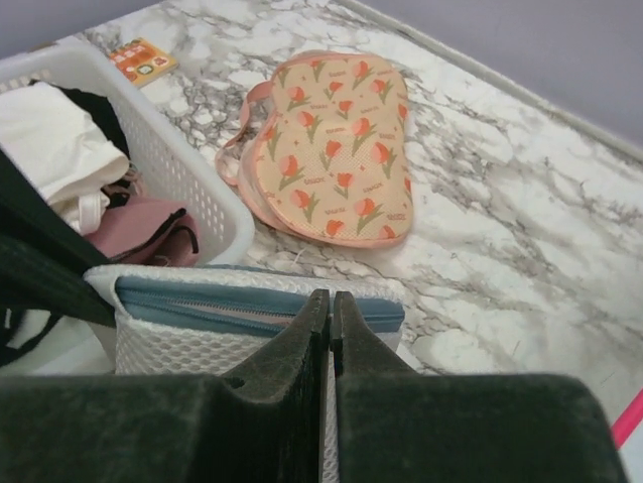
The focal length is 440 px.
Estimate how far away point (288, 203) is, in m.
0.446
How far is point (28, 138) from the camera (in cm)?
39.3
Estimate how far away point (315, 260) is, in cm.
44.2
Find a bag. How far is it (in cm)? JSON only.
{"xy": [323, 180], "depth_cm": 48.2}
